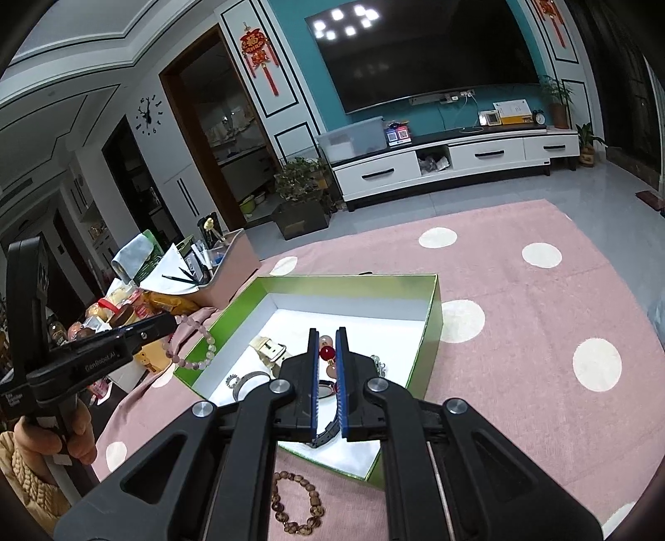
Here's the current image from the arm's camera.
**point [183, 85] or point [240, 135] nearer to camera
A. point [183, 85]
B. point [240, 135]**
A

**Which one's nearer, point [227, 293] or point [344, 62]?
A. point [227, 293]
B. point [344, 62]**
A

**What's the distance to point [361, 101] from the camera position?
A. 1.62 m
B. 2.75 m
C. 4.65 m
D. 0.96 m**
A

**In this picture, how far from the camera is point [482, 105]?
A. 1.41 m
B. 2.70 m**
A

